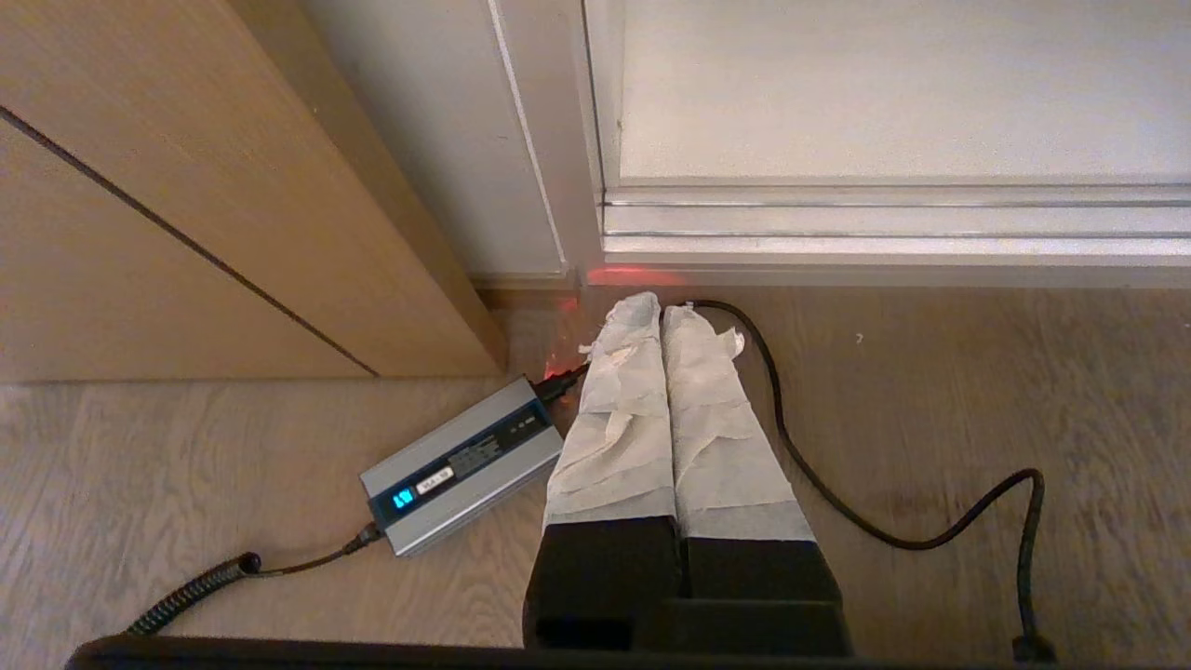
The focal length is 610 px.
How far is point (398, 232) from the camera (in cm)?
42.9
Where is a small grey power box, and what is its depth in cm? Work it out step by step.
Pixel: (469, 463)
Edge pixels: (376, 521), (548, 416)
Apparent size = √((548 - 376)² + (521 - 416)²) = 202 px
Physical size ≈ 22.0 cm
Depth = focal length × physical size / apparent size = 610 × 22.0 / 202 = 66.4 cm
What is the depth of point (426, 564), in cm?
69.2
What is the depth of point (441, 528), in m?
0.66
